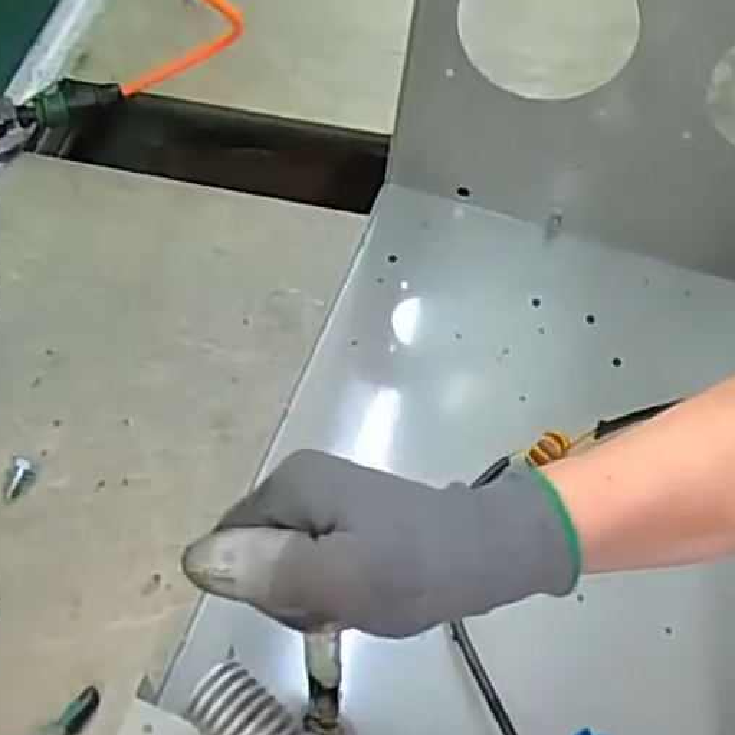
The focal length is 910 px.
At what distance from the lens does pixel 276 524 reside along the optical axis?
31.7cm

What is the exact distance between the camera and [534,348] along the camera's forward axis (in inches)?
26.11

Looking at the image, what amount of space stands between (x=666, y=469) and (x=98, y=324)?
17.51 inches

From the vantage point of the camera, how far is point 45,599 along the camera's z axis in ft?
1.800

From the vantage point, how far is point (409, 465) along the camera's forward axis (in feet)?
2.004

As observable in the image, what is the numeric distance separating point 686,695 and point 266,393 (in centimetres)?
31.6

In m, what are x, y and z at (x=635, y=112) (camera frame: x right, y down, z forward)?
(0.173, -0.168, 0.619)

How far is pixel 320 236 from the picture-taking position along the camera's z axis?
72.3 centimetres

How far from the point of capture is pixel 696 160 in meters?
0.635

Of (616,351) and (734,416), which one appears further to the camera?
(616,351)

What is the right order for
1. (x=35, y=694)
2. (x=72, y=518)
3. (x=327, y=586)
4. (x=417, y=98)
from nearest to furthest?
(x=327, y=586)
(x=35, y=694)
(x=72, y=518)
(x=417, y=98)

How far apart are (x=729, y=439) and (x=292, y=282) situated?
16.20 inches

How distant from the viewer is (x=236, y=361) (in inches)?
25.74

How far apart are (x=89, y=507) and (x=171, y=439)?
0.071 meters

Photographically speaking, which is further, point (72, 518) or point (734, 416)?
point (72, 518)

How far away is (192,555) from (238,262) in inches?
16.47

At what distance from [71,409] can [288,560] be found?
0.367 metres

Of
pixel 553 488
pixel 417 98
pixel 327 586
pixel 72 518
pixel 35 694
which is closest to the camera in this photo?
pixel 327 586

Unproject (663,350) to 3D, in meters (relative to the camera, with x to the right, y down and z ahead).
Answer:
(0.205, -0.013, 0.668)

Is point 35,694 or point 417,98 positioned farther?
point 417,98

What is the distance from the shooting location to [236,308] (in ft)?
2.222

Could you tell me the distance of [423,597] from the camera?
309 mm

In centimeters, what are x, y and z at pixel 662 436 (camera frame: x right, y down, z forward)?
(10.5, 2.5, 34.6)
